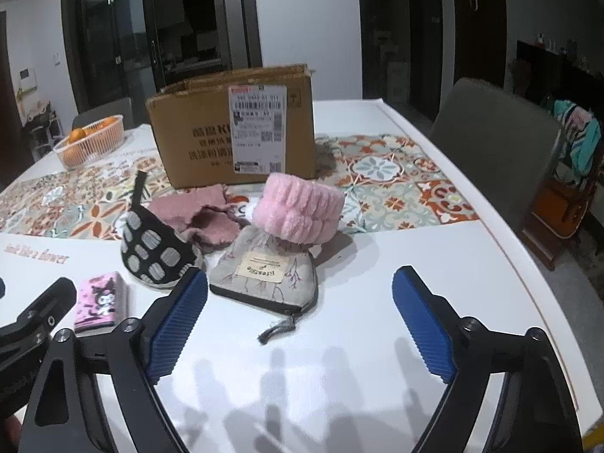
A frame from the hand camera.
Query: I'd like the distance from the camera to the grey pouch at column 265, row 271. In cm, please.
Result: It's 22.8 centimeters away.
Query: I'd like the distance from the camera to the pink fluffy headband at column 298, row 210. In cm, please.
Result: It's 21.4 centimeters away.
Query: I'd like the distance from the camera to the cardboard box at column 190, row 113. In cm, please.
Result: It's 32.0 centimeters away.
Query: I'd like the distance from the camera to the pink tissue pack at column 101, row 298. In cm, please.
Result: It's 18.4 centimeters away.
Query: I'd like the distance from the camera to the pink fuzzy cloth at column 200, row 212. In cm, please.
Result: It's 27.9 centimeters away.
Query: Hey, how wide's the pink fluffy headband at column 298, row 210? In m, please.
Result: Looks like 0.051 meters.
